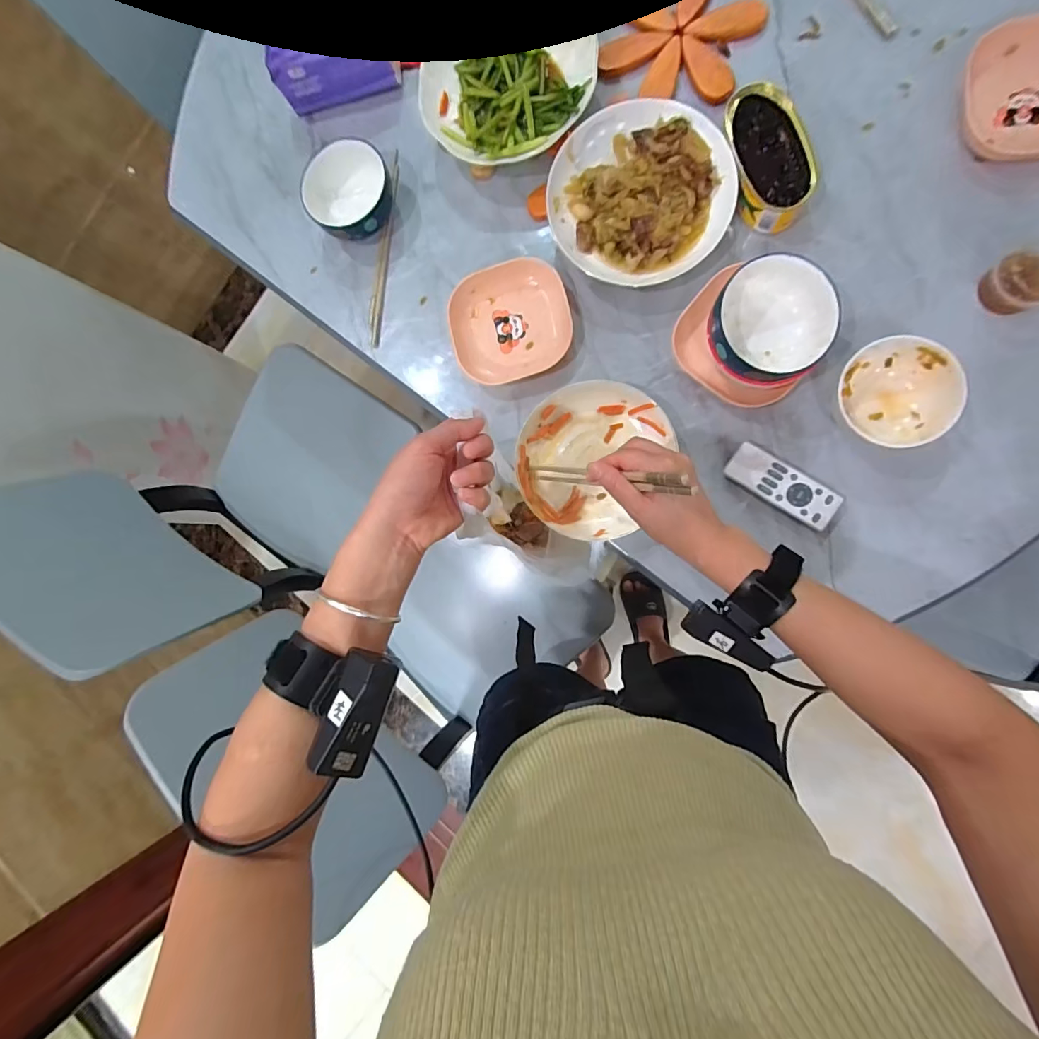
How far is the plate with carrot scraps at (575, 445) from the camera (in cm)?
53.6
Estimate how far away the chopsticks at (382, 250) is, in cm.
60.7
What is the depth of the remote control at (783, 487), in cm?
51.2
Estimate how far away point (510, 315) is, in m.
0.55
